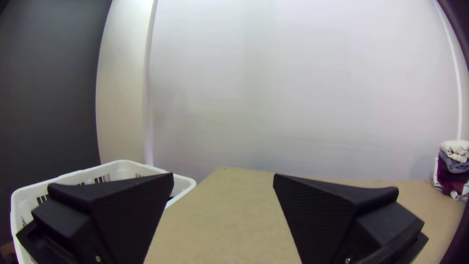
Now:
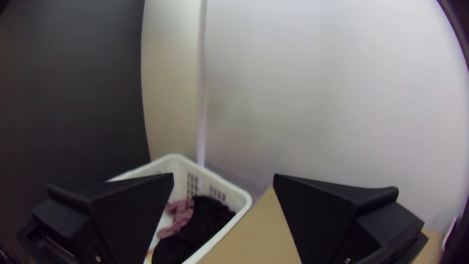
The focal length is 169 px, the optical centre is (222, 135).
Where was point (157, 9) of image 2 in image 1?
[112, 36]
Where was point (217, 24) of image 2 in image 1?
[158, 43]
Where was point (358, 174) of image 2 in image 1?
[301, 147]
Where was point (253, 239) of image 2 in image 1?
[195, 209]
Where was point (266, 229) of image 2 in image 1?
[210, 200]
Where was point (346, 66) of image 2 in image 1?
[264, 54]
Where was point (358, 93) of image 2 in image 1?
[278, 72]
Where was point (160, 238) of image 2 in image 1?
hidden
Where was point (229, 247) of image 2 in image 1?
[170, 217]
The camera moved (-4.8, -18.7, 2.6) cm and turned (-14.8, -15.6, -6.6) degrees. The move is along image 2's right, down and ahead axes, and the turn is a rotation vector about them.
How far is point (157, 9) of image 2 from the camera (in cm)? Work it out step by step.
In image 1: (112, 36)
Lens distortion: too large to triangulate
Estimated depth ≈ 70.7 cm
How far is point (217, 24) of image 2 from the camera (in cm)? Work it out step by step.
In image 1: (158, 43)
Lens distortion: too large to triangulate
Estimated depth ≈ 57.3 cm
